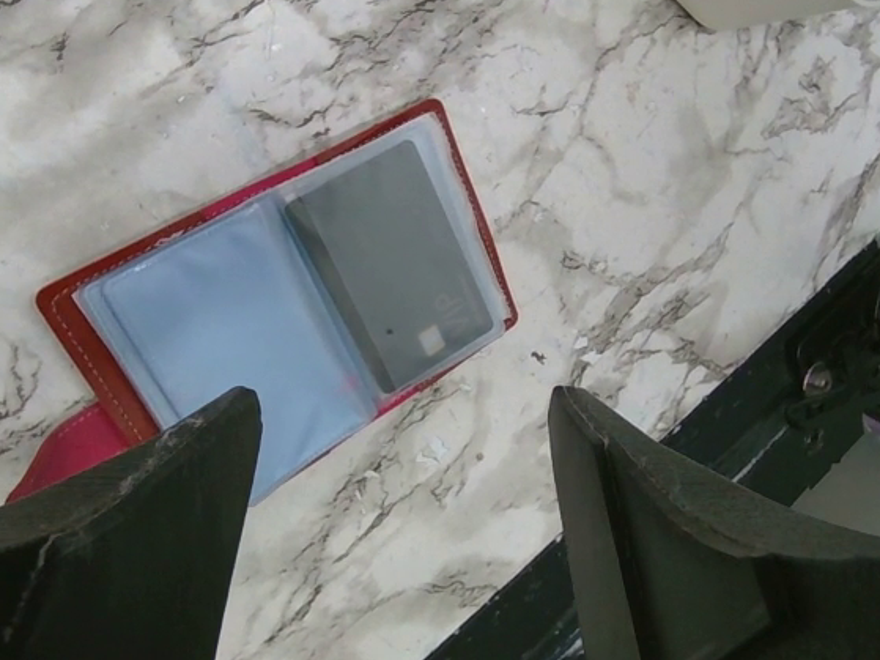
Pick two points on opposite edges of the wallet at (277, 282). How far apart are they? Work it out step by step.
True span: about 9.9 cm
Opposite edges: (233, 193), (353, 432)
Span in pixels = sqrt((353 - 233)^2 + (432 - 193)^2) = 267 px
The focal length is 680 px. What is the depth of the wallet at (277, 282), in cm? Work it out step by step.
Depth = focal length * true span / span in pixels = 680 * 9.9 / 267 = 25.2 cm
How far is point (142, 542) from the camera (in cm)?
8.6
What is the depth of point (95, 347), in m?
0.21
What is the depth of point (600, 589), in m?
0.11
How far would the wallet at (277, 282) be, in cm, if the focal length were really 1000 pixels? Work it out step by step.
Depth = focal length * true span / span in pixels = 1000 * 9.9 / 267 = 37.1 cm
